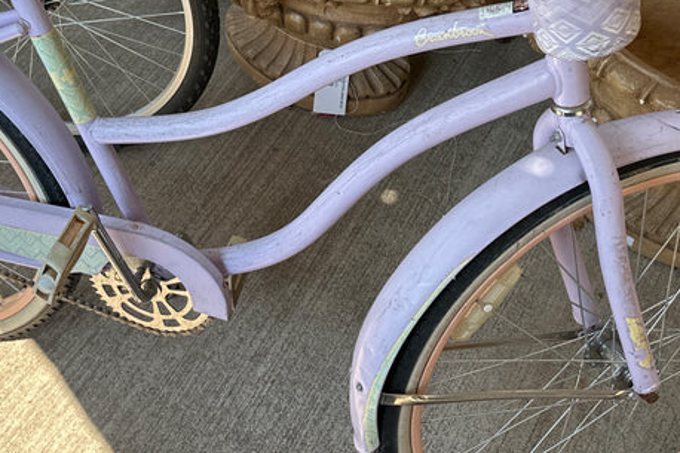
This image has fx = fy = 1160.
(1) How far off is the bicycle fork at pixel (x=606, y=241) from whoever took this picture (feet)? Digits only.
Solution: 4
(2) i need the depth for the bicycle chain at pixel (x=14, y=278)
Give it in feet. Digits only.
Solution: 6
